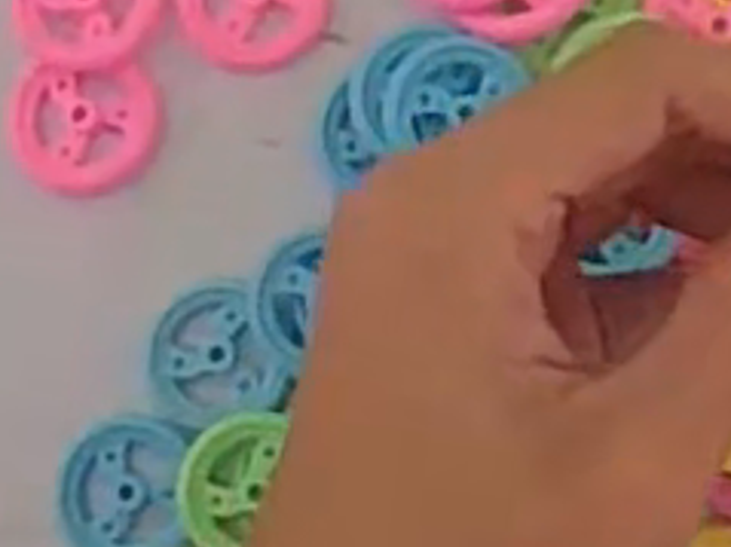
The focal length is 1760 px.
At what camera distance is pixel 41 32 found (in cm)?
34.9

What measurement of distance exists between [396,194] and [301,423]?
38mm

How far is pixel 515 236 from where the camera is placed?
23.9 cm

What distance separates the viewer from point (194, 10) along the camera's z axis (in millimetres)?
345

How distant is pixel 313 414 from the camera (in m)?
0.26

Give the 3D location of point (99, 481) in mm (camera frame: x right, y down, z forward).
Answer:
(-51, 40, 338)

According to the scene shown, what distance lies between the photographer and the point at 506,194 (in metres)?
0.24

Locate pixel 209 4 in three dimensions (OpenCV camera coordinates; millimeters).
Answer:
(-31, -53, 347)

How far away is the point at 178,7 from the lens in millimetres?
344

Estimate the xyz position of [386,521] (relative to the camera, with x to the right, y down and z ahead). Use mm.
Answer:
(3, 35, 247)

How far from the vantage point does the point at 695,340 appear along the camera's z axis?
0.792 ft

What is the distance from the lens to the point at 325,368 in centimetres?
25.6

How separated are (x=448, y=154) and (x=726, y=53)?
0.04 meters

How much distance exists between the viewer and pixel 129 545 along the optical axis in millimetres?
338
